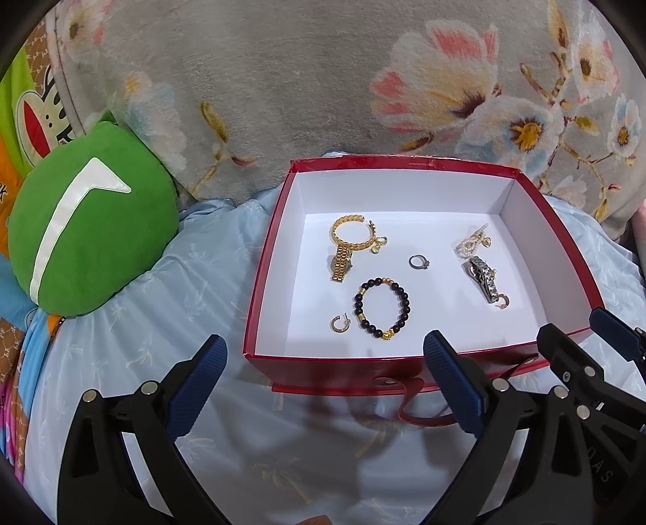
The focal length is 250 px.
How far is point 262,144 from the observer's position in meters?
0.323

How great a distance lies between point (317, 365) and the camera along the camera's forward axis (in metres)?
0.137

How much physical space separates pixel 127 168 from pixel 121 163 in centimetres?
1.6

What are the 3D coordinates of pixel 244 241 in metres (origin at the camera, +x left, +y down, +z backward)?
(0.101, -0.027, -0.310)

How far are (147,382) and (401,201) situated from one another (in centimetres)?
33.7

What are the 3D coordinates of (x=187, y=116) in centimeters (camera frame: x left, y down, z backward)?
(19.3, -20.7, -27.0)

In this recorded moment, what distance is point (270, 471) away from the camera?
0.144 metres

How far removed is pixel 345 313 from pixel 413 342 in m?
0.075

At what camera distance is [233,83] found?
241mm

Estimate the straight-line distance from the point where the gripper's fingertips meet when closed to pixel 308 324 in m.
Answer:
0.119

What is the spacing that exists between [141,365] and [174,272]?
136 millimetres

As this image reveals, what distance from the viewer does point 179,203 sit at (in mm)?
389

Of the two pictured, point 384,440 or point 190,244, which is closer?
point 384,440

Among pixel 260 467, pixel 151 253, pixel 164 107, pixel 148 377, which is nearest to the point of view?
pixel 260 467

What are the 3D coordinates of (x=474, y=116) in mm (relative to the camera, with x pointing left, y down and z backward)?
(-215, -207, -260)

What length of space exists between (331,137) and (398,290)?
0.229 metres

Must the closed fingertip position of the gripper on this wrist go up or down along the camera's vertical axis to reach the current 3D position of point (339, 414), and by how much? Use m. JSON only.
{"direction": "down", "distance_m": 0.094}

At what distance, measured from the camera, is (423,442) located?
0.154 metres

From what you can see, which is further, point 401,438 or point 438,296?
point 438,296

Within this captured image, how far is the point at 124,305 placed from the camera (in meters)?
0.273

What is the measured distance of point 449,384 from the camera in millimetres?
76

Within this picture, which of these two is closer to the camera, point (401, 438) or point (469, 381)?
point (469, 381)

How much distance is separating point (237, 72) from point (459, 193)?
1.111 ft

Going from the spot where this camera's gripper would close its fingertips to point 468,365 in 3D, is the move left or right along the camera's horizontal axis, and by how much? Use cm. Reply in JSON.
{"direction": "right", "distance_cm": 5.3}

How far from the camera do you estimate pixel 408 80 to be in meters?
0.236

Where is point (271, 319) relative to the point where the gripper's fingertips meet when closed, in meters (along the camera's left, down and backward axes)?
(0.041, 0.011, -0.063)

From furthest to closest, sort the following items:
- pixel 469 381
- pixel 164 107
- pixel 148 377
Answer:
pixel 164 107 → pixel 148 377 → pixel 469 381
